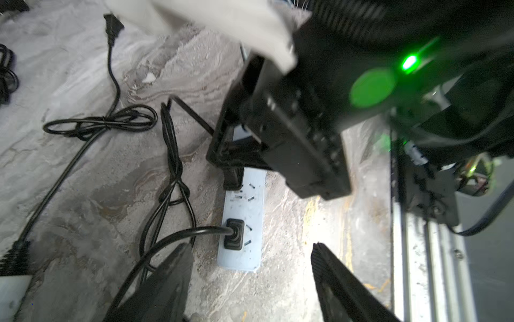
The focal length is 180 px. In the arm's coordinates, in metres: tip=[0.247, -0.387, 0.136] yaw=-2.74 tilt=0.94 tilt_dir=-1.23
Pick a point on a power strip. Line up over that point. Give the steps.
Power strip: at (242, 259)
Where the gripper would land: (245, 251)
Error right in the image ≈ -0.004 m
Error up in the image ≈ -0.006 m
Image right, in the arm's axes = (cos(yaw), sin(yaw)) = (cos(-2.74), sin(-2.74)) = (-0.920, -0.391)
Image up, in the arm's axes = (-sin(yaw), cos(yaw)) = (0.391, -0.920)
Move = error right × image right + error up × image up = -0.004 × (-0.920, -0.391) + (-0.006) × (0.391, -0.920) = (0.001, 0.007) m
Goal = tip + move = (0.247, -0.387) + (0.001, 0.007) = (0.248, -0.380) m
Length of the move = √(0.001² + 0.007²) = 0.007 m
Lined up before moving (within 0.02 m)? 0.007 < 0.02, so yes
